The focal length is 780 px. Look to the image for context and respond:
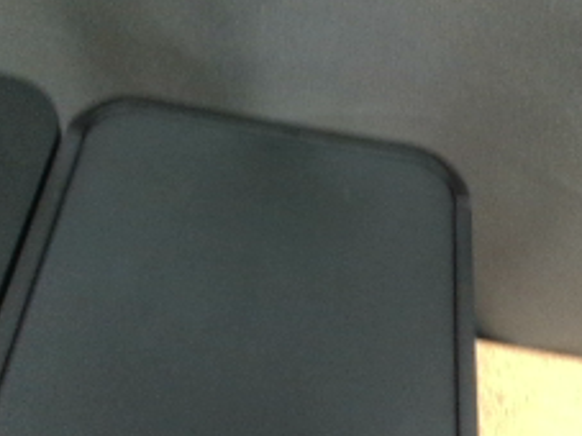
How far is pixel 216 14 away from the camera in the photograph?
0.331 m

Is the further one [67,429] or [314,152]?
[314,152]

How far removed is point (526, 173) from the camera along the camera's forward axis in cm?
40.2

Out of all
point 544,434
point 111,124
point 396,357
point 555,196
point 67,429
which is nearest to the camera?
point 67,429

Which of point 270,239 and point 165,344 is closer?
point 165,344

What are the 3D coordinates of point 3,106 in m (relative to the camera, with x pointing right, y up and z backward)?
(-0.082, 0.032, -0.226)

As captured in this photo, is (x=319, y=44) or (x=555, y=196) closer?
(x=319, y=44)

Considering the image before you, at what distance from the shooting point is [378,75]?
367 mm

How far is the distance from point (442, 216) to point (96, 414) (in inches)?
4.35

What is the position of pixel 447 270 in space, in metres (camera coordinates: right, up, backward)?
(0.044, -0.015, -0.219)

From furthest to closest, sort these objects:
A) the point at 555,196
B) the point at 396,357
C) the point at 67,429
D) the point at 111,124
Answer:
the point at 555,196 → the point at 111,124 → the point at 396,357 → the point at 67,429

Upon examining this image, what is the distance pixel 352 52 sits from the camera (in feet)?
1.154

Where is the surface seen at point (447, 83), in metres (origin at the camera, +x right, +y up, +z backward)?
(0.073, 0.063, -0.367)

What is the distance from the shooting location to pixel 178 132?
0.230 metres

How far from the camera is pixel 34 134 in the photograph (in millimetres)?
222

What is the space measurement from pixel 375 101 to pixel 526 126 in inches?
2.85

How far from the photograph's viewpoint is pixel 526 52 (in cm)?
33.8

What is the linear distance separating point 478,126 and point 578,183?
2.25 inches

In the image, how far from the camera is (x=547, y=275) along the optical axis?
470 millimetres

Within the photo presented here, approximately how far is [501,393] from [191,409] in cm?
39.6

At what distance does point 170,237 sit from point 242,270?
0.070 feet

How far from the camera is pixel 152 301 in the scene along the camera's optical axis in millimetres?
200

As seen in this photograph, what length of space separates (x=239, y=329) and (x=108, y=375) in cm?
3.4
